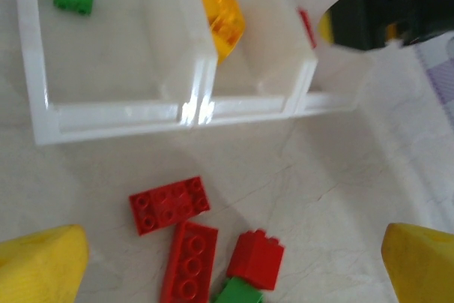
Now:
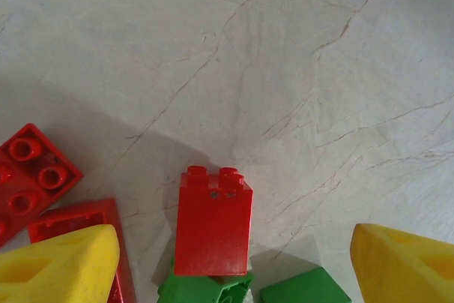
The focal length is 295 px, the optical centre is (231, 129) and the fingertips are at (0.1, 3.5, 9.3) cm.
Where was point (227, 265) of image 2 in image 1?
[267, 281]
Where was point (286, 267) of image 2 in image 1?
out of view
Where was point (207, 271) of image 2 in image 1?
[259, 280]
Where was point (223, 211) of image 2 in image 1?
[271, 252]
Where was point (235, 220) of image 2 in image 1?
[275, 259]
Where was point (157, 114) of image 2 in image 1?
[238, 199]
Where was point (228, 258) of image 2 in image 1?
[268, 277]
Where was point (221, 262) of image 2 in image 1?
[265, 278]
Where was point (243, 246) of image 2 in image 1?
[275, 274]
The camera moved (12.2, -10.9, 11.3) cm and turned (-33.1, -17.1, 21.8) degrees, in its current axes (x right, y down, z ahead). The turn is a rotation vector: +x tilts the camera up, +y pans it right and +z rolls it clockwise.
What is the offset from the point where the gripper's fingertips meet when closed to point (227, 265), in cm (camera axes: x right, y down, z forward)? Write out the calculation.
Same point in image 1: (267, 281)
Lens distortion: small
Corrected for the turn = (267, 281) rotated by (33.1, 17.1, -21.8) degrees = (378, 66)
Shift in y = 66 − 265 = -199 px
Pixels from centre = 66 − 129 = -63 px
Depth = (focal length × move down − pixels from centre × move ahead) ÷ shift = (295 × (-10.9) − (-63) × 11.3) ÷ (-199) = (-3215.5 − (-711.9)) ÷ (-199) = -2503.6 ÷ (-199) = 12.6 cm
Right of the camera = (x − centre x) × depth ÷ focal length = (227 − 231) × 12.6 ÷ 295 = -0.2 cm
Down from the camera = (y − centre y) × depth ÷ focal length = (265 − 129) × 12.6 ÷ 295 = 5.8 cm
From the fingertips = (right, down, depth) − fingertips = (-0.2, 5.8, 12.6) − (0.1, 3.5, 9.3) = (-0.3, 2.3, 3.3) cm
Would the fingertips close on that exact spot? no
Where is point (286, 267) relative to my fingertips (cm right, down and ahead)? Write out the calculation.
Same point in image 1: out of view, so can't triangulate
Depth by eye ≈ 16.5 cm
Right of the camera = (x − centre x) × depth ÷ focal length = (286 − 231) × 16.5 ÷ 295 = 3.1 cm
Down from the camera = (y − centre y) × depth ÷ focal length = (267 − 129) × 16.5 ÷ 295 = 7.7 cm
From the fingertips = (right, down, depth) − fingertips = (3.1, 7.7, 16.5) − (0.1, 3.5, 9.3) = (3.0, 4.2, 7.2) cm
Would the fingertips close on that exact spot? no
